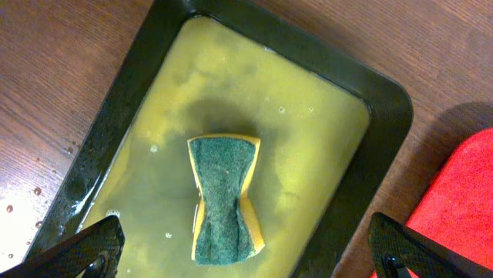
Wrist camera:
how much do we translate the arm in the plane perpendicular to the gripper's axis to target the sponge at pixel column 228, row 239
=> Left 0.5 inches, down 2.8 inches
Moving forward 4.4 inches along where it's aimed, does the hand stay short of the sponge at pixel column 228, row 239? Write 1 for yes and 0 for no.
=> 0
